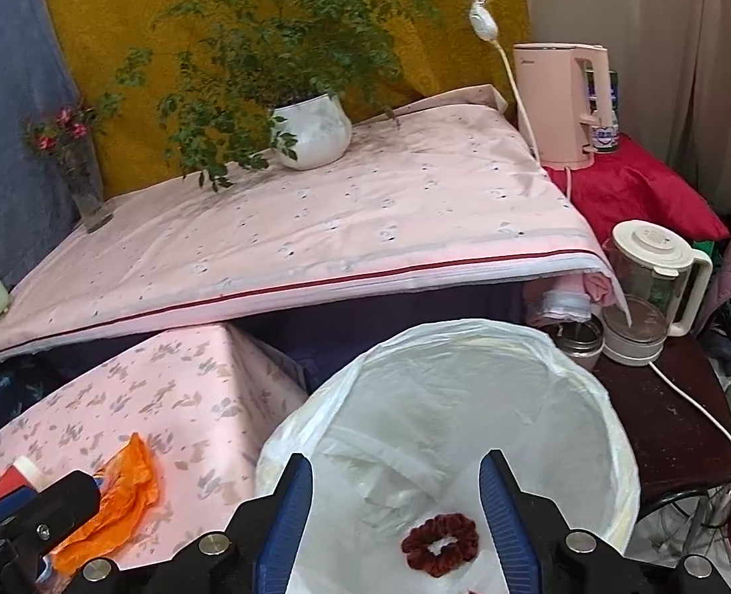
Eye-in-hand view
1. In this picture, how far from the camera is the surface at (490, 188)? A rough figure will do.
Measured from the camera, the surface at (490, 188) is 53 cm away.
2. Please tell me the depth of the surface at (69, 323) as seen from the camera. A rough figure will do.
Along the camera's viewing axis, the surface at (69, 323) is 53 cm out.
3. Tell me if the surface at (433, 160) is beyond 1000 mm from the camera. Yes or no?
no
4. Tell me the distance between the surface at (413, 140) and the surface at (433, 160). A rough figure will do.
The straight-line distance between the surface at (413, 140) and the surface at (433, 160) is 15 cm.
